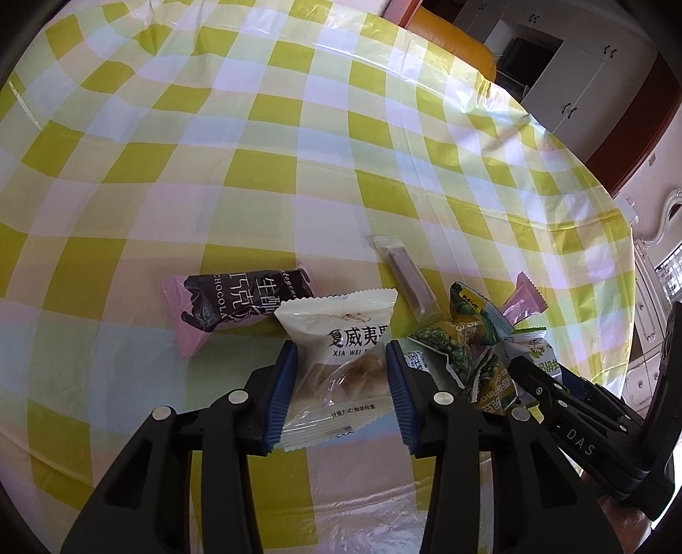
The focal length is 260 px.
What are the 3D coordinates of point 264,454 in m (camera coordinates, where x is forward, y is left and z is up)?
(0.062, 0.023, -0.050)

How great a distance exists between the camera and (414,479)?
0.368ft

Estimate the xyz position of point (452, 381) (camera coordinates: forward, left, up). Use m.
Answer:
(0.153, -0.073, -0.064)

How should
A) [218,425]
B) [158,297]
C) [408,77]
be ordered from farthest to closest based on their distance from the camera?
1. [408,77]
2. [158,297]
3. [218,425]

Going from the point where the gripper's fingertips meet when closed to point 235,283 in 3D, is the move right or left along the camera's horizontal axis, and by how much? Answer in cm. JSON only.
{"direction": "left", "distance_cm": 4.8}

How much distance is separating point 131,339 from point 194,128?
20.3cm

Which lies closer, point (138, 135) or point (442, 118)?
point (138, 135)

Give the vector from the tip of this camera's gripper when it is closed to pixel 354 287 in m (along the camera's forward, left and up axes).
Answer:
(0.035, -0.008, 0.032)

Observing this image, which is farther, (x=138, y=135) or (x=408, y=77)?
(x=408, y=77)

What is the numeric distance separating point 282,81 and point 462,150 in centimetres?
27.1

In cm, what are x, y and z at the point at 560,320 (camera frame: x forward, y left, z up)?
(25.0, -28.2, -4.7)

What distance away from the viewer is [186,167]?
0.554 feet

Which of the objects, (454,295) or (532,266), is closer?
(454,295)

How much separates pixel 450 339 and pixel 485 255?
14.9cm

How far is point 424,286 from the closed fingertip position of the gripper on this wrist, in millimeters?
74

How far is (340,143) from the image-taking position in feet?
0.821

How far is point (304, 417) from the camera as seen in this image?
0.334ft

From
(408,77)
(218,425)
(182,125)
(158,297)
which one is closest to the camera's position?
(218,425)

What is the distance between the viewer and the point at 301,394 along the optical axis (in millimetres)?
104

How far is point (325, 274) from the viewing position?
0.533 feet

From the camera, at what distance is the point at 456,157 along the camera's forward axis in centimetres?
32.1

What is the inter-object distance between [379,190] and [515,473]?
0.762 ft

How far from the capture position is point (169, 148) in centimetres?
17.2

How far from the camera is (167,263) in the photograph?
12.8 centimetres

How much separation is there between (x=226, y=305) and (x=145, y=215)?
103mm

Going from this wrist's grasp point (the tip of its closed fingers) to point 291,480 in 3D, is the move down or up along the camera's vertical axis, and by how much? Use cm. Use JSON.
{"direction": "down", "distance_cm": 5.7}

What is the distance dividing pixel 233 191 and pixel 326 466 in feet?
0.606
